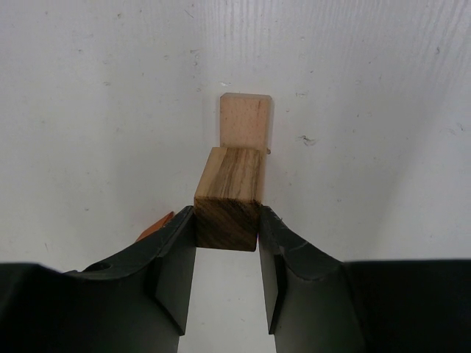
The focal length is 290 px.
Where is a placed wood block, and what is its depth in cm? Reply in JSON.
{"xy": [228, 196], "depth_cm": 12.9}
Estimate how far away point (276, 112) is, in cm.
18.4
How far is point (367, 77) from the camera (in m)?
0.164
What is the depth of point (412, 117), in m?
0.169
